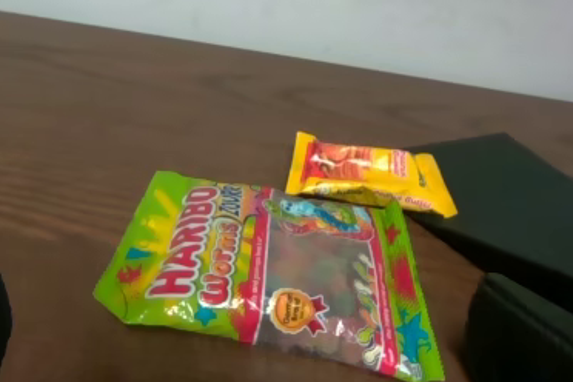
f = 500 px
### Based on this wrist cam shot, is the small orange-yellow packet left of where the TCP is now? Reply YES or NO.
NO

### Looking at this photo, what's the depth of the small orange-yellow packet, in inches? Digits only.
14.8

